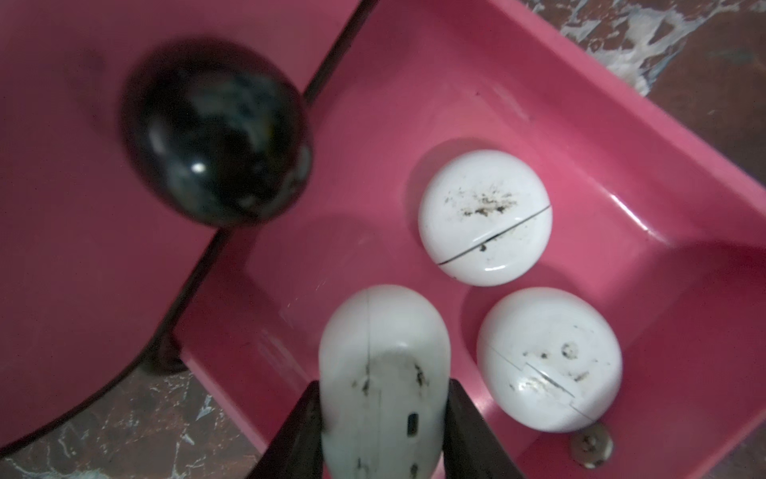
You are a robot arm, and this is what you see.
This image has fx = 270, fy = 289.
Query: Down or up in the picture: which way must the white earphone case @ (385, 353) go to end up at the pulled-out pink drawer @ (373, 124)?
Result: up
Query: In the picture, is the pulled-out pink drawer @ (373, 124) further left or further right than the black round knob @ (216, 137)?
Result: right
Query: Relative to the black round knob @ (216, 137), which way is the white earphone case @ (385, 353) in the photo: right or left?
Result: right
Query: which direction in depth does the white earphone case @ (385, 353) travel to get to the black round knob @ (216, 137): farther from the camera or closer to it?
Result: closer
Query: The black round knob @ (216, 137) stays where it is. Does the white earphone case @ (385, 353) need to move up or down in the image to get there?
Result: up
